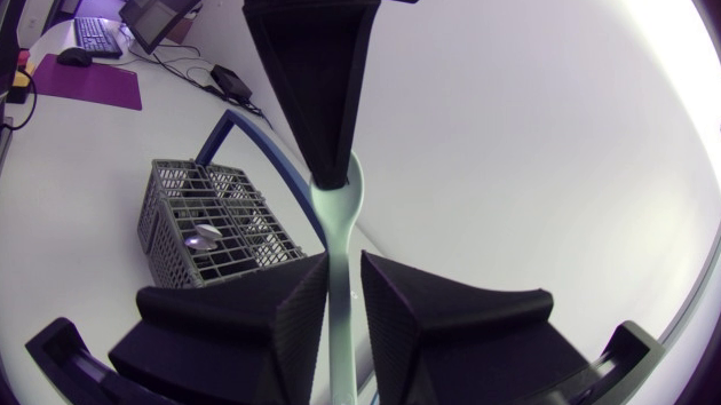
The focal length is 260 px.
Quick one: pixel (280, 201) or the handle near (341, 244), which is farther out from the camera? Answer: pixel (280, 201)
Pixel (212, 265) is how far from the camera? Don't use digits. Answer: twenty centimetres
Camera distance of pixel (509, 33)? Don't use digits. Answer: sixty centimetres
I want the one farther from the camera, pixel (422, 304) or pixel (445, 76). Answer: pixel (445, 76)
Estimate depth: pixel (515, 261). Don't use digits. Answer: sixty-three centimetres
